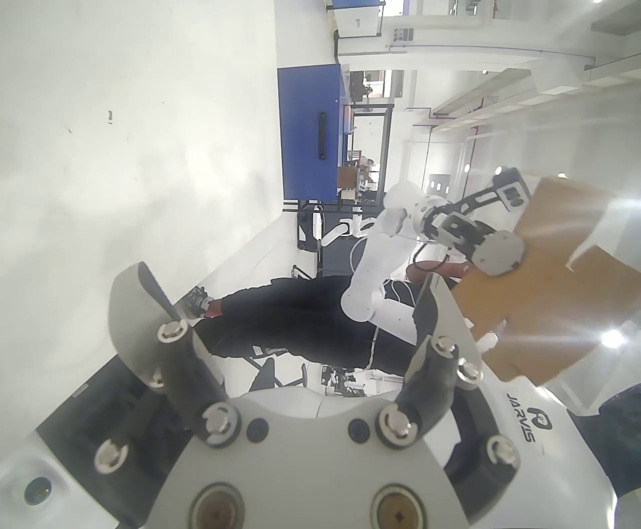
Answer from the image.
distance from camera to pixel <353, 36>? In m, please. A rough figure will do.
~4.82 meters
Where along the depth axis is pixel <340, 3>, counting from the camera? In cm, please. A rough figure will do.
~390 centimeters
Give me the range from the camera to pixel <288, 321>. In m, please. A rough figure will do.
~0.96 meters
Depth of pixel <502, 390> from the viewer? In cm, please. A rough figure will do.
~36 centimeters
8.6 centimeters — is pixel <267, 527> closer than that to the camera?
yes
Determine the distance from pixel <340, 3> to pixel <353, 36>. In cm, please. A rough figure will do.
~103 centimeters
